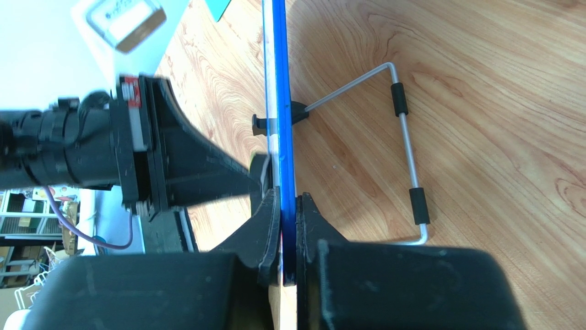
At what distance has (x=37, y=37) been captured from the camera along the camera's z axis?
599 mm

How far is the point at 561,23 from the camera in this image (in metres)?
0.181

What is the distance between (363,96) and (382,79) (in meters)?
0.023

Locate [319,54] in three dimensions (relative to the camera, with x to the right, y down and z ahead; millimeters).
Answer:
(34, -120, 325)

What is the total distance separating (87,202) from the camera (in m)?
0.863

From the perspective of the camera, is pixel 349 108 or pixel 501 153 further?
pixel 349 108

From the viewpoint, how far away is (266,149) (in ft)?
1.189

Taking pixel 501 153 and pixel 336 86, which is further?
pixel 336 86

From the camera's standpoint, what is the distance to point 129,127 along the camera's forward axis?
0.196m

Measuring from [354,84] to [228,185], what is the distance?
0.497ft

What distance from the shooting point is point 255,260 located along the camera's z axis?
2.79 inches

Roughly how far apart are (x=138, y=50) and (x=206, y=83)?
0.314 metres

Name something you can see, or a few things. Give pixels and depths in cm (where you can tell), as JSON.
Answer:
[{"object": "wooden table", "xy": [495, 103], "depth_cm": 19.8}, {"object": "wire stand", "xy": [408, 151]}]

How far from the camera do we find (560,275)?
16.3 cm

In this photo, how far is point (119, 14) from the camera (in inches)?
7.41

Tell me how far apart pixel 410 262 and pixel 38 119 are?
9.92 inches

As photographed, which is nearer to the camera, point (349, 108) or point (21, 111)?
point (21, 111)

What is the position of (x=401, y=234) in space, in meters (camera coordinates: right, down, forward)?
(0.087, 0.055, 0.228)
